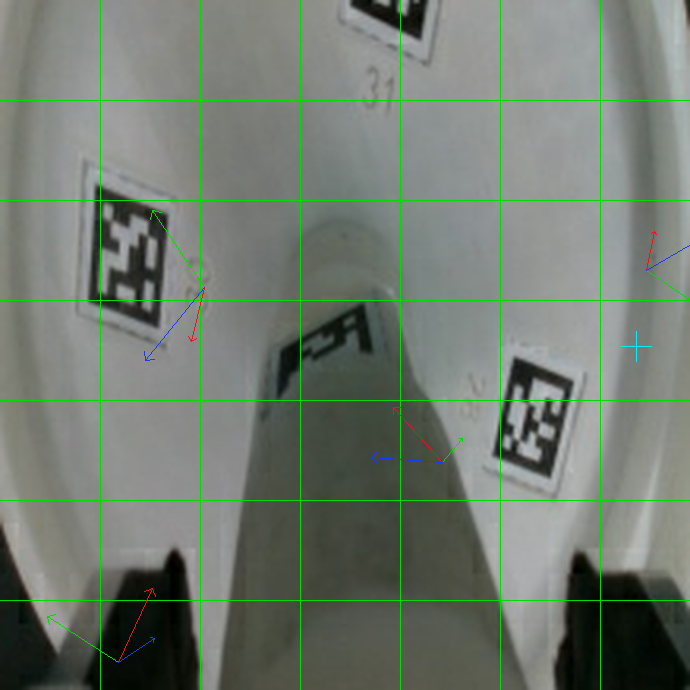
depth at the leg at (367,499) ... 7cm
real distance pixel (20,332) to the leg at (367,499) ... 12cm
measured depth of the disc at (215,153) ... 14cm
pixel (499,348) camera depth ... 15cm
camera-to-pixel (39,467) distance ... 15cm
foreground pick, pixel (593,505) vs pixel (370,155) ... Pixel (370,155)
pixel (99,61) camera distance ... 13cm
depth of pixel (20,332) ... 14cm
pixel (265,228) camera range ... 14cm
